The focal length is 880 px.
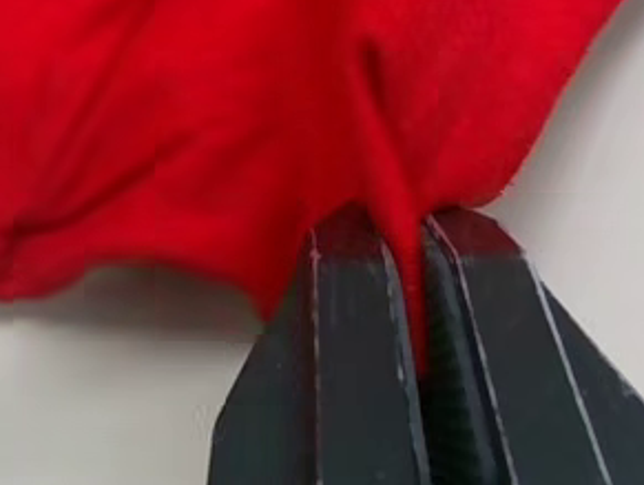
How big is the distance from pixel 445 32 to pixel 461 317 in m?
0.036

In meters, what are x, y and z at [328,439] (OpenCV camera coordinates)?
(0.000, 0.013, 0.062)

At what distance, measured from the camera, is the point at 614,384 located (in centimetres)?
6.8

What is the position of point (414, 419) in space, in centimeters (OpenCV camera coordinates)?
(0.7, 1.2, 6.4)

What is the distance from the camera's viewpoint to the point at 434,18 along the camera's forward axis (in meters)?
0.091

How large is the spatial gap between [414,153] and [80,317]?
5.7 cm

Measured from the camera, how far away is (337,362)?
0.067 metres

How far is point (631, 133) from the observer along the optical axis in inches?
4.82

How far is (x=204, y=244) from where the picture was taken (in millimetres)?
110

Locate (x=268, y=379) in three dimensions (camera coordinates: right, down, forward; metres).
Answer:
(-0.004, 0.010, 0.069)

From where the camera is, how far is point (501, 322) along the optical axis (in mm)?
70

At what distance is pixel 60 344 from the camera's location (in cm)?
12.0

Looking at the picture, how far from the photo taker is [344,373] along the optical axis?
6.6cm

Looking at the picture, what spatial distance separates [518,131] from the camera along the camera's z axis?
10.1cm

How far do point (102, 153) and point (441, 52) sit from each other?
0.164ft

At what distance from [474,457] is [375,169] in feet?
0.098
